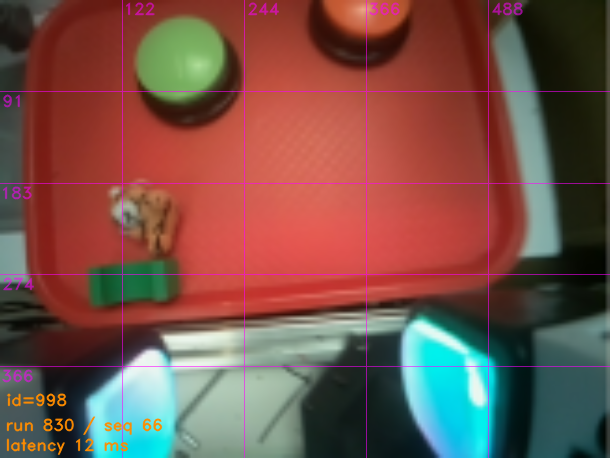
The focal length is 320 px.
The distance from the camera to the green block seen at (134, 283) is 23.6 centimetres.
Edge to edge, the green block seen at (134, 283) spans 3.0 centimetres.
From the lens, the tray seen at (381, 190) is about 26.2 centimetres away.
